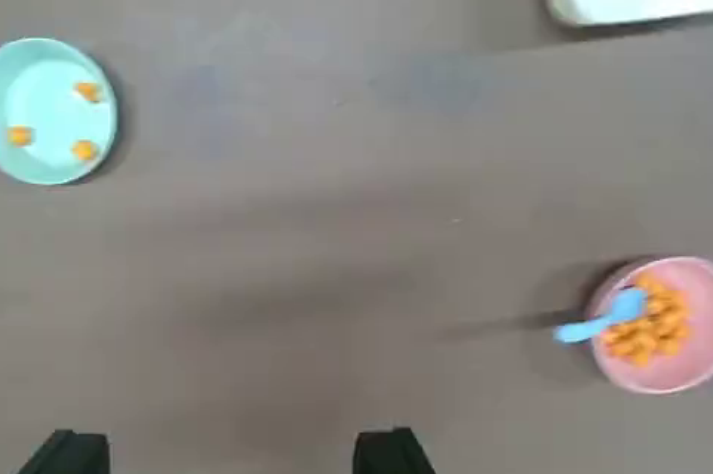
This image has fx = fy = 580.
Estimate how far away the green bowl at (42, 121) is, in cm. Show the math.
Actual size ≈ 12.1 cm
Opposite edges: (42, 39), (42, 184)
Size in the image = 184 - 39 = 145 px
Distance = focal length * actual size / size in the image = 580 * 12.1 / 145 = 48.4 cm
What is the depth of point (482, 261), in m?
0.565
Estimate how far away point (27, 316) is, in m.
0.566
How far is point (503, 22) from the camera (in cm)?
51.1
